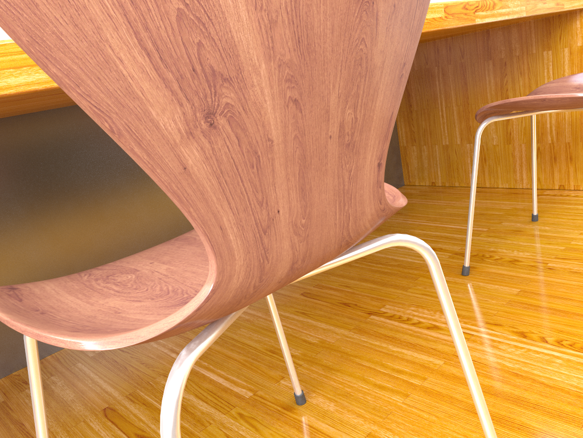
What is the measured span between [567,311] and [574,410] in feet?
0.98

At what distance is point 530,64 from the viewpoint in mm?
1637

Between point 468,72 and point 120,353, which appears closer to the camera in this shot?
point 120,353

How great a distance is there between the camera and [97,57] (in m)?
0.25

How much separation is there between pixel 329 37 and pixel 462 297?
89 centimetres

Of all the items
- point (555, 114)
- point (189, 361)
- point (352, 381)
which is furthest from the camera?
point (555, 114)

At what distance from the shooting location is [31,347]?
523mm

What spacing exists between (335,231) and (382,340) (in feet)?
2.15

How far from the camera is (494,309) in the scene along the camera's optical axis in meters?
1.03

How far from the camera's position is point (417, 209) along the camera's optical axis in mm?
1793

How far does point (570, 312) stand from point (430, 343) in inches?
10.9

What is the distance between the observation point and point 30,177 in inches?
45.4

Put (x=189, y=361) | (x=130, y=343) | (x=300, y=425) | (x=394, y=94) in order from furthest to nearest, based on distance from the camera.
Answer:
(x=300, y=425) > (x=394, y=94) > (x=189, y=361) > (x=130, y=343)

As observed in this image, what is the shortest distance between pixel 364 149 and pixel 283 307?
2.86 ft

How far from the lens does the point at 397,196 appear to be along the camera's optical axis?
1.65ft

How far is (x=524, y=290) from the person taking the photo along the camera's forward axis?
109 cm

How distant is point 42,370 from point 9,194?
15.9 inches

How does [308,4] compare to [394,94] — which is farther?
[394,94]

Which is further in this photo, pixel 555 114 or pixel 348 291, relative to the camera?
pixel 555 114

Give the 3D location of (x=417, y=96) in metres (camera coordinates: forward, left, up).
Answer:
(1.97, -0.49, 0.48)

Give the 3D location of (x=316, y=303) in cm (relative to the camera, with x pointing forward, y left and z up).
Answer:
(121, -6, -20)

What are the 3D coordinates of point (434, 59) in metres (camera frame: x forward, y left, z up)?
(1.87, -0.53, 0.59)

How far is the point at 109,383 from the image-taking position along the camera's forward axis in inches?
40.8
